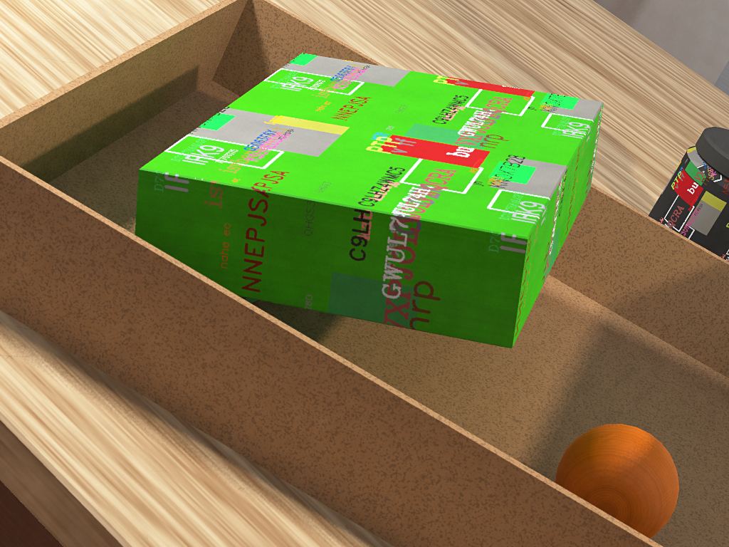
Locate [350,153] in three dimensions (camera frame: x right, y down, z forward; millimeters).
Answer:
(-8, -65, 969)

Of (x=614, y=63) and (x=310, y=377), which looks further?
(x=614, y=63)

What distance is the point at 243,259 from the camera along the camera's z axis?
90.8cm

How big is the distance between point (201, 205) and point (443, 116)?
8.35 inches

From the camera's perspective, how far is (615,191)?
4.765 ft

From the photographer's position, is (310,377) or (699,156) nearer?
(310,377)

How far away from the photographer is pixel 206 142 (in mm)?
960

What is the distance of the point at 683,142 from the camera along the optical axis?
5.365ft

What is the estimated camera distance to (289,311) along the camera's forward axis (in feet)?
3.429

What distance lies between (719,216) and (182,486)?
21.19 inches

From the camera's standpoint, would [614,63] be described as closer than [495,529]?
No

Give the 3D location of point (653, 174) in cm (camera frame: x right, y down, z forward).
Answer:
(24.7, -8.4, 152.7)

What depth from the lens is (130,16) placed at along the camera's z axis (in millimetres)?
1318

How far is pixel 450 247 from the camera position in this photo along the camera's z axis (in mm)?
878

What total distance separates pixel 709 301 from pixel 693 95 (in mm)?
592

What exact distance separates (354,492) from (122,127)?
13.50 inches

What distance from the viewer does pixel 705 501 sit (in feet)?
3.520
